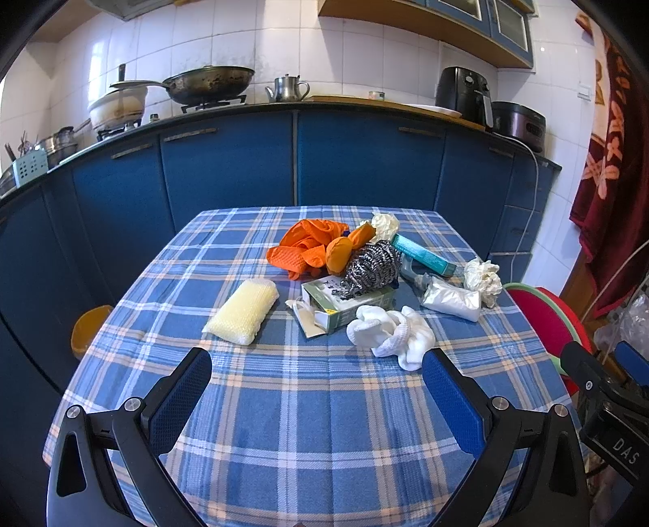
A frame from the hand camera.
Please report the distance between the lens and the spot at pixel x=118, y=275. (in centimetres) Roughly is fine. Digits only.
69
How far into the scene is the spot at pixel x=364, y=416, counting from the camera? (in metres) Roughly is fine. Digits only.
0.17
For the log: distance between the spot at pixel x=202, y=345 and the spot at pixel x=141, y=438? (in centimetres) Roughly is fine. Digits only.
19
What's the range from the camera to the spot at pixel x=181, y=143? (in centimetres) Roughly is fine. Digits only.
53
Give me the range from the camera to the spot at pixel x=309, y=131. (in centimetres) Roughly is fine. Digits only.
58
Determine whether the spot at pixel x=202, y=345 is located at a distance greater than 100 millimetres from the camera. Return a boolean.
True
